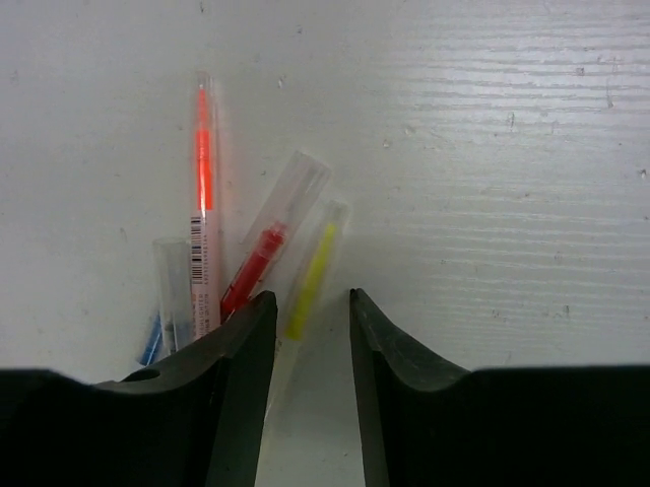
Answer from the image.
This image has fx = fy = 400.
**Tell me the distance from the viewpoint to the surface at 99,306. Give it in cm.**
17.1 centimetres

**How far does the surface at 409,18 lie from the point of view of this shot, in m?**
0.137 metres

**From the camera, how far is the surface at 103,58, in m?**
0.158 metres

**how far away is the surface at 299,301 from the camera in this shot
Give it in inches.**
6.1 inches

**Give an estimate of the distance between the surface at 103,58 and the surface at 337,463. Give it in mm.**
187 millimetres

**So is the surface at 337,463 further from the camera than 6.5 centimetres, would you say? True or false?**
true

